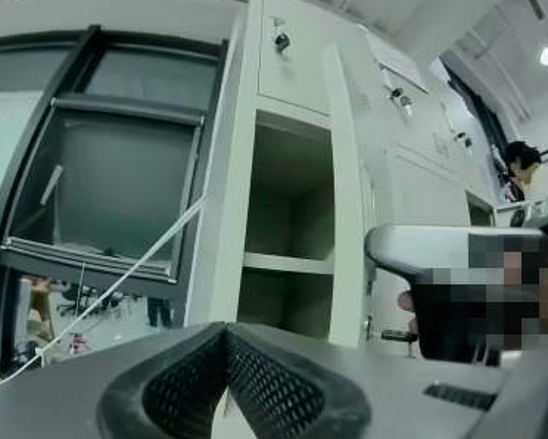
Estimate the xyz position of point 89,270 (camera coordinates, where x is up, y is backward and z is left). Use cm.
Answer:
(-22.0, -70.3, 74.5)

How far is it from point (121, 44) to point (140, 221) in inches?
53.15

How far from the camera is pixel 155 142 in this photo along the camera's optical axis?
1.003 metres

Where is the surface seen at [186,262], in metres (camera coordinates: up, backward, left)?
(-0.183, -0.857, 0.356)

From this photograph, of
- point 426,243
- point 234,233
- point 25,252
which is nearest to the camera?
point 426,243

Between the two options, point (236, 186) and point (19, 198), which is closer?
point (236, 186)

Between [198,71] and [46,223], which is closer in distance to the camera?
[46,223]

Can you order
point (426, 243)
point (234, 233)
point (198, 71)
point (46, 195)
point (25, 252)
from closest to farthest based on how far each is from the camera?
point (426, 243) → point (234, 233) → point (25, 252) → point (46, 195) → point (198, 71)

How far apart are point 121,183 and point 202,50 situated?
1.114 metres

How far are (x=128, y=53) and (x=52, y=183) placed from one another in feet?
3.422

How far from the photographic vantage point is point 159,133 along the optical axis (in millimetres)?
1016

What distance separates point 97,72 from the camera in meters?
1.002

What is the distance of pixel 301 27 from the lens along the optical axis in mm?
429

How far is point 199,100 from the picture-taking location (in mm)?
1207

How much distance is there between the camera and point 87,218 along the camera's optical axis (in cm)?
84.6

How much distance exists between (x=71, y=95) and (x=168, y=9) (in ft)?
2.694

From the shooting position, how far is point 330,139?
1.243ft

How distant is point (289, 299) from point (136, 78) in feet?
5.021

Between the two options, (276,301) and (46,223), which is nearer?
(276,301)

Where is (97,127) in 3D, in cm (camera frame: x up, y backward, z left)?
(50.9, -90.7, 93.2)

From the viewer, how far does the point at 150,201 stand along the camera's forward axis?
95.1 cm

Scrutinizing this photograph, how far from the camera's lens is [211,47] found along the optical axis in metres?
1.270

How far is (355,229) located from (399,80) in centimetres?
61.6
